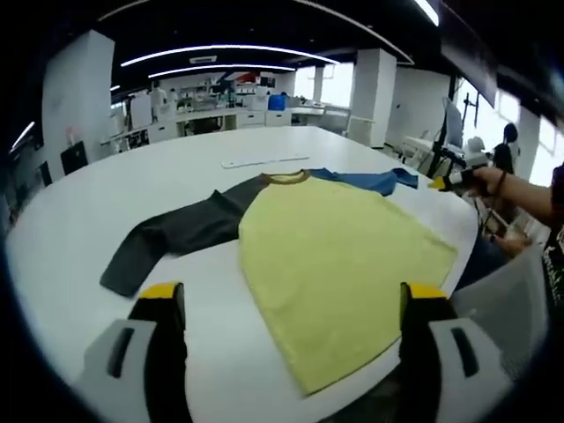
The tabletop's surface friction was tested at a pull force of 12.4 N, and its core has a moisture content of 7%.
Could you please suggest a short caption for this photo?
Clothing on a white office table
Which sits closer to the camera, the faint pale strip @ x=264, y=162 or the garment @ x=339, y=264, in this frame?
the garment
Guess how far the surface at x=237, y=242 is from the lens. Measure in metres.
approximately 0.281 meters
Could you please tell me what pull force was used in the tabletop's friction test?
The pull force used in the test was 12.4 N.
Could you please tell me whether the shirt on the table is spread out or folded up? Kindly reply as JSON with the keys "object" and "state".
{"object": "shirt", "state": "spread out"}
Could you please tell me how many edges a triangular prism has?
A triangular prism has nine edges.
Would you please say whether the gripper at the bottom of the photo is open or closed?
It is open.
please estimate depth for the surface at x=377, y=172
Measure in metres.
approximately 0.590 meters
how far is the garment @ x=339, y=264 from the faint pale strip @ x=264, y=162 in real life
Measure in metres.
approximately 0.417 meters
